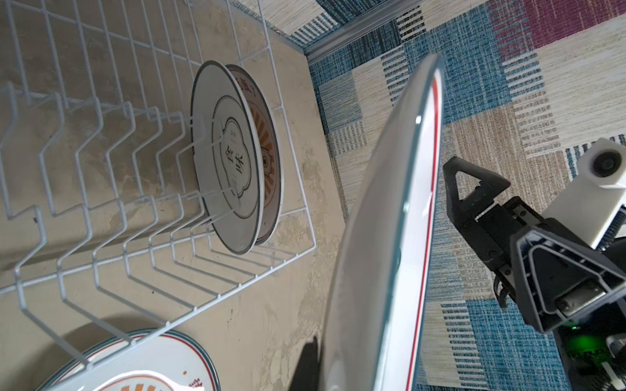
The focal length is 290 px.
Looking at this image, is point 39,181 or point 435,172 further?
point 39,181

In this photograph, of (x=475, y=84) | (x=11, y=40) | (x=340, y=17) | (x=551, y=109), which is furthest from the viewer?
(x=340, y=17)

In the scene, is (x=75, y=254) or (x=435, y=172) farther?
(x=75, y=254)

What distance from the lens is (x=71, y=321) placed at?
0.274 m

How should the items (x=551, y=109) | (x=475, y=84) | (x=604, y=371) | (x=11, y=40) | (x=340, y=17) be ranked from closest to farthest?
(x=604, y=371) → (x=11, y=40) → (x=551, y=109) → (x=475, y=84) → (x=340, y=17)

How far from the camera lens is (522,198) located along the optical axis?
60.6cm

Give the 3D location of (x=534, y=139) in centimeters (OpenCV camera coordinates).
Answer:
(47.2, -11.2, 58.4)

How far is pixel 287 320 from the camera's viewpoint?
510 millimetres

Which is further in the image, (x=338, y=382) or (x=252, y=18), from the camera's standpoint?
(x=252, y=18)

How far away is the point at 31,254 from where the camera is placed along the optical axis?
0.258m

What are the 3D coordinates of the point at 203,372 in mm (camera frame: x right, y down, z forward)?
(-125, 191, 342)

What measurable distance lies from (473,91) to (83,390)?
777 millimetres

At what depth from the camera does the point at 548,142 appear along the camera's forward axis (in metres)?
0.572

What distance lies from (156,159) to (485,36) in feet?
2.260

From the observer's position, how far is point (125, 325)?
12.15 inches

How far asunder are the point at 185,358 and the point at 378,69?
2.330ft

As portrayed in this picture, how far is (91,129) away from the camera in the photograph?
0.322 m

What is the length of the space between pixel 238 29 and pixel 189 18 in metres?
0.119

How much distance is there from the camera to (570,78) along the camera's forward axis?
54.5cm

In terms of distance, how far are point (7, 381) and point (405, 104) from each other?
342 mm

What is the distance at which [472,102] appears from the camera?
640mm

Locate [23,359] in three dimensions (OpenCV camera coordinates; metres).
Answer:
(-0.230, 0.123, 0.246)

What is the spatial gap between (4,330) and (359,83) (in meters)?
0.758
